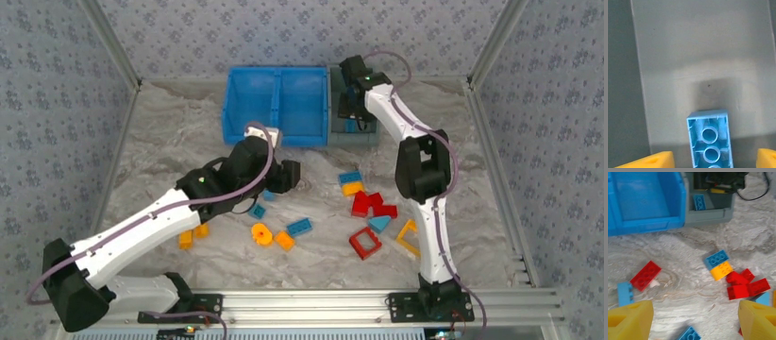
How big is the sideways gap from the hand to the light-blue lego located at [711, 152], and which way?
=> left 2 millimetres
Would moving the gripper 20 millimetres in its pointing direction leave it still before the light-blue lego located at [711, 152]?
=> yes
